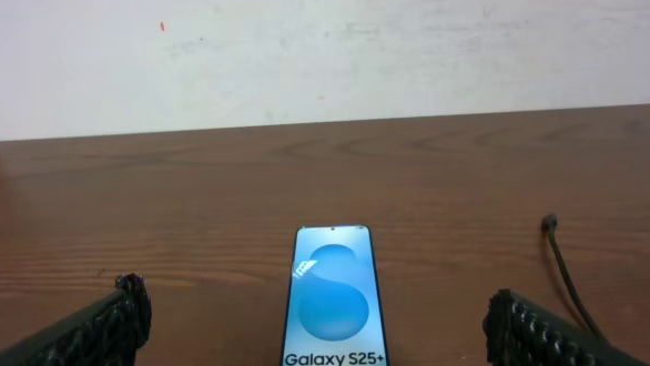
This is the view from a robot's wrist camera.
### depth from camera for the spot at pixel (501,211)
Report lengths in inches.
Roughly 15.5 in from the viewpoint.

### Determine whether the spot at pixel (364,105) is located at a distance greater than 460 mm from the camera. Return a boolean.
True

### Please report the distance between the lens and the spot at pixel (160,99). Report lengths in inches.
That's 22.6 in.

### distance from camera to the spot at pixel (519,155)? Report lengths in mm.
Close to 494 mm.

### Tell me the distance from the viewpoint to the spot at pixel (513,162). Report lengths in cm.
48.0 cm, roughly.

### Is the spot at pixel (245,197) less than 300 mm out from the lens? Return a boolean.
False

